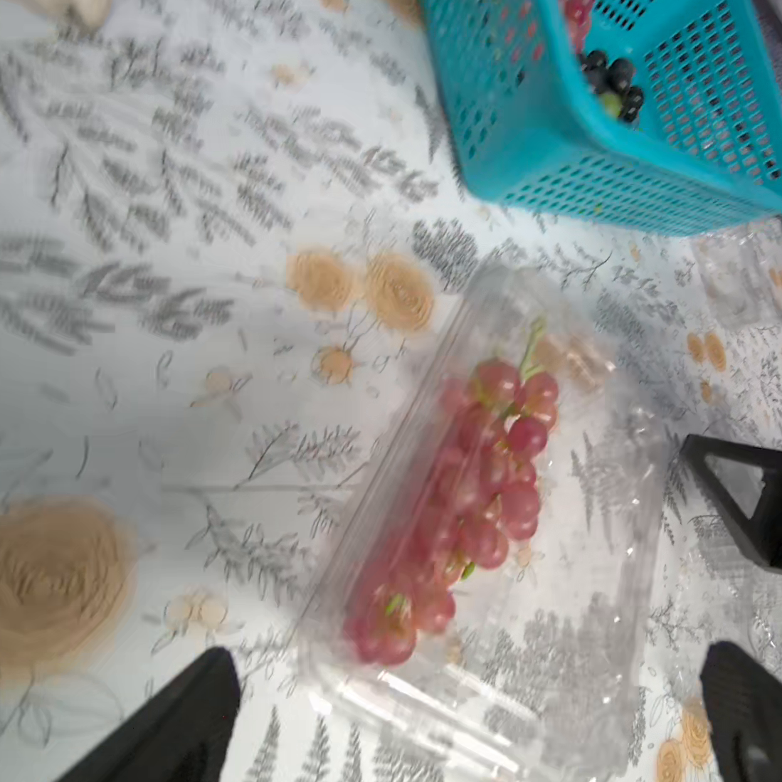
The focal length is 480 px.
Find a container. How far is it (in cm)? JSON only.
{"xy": [511, 696], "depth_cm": 23.4}
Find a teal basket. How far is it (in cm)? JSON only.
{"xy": [535, 97], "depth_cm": 22.1}
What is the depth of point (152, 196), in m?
0.18
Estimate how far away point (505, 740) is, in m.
0.23
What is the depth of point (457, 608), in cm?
22.7
